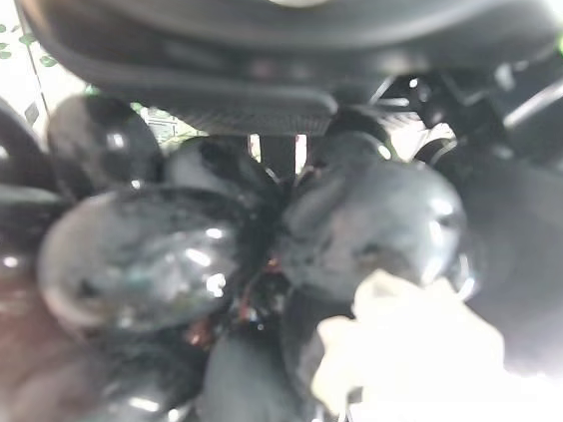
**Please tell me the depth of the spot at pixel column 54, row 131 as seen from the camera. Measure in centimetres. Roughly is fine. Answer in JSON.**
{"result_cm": 7}

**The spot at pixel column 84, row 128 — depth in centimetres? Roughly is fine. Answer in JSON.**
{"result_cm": 7}

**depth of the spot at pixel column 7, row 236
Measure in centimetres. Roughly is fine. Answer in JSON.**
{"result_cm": 6}

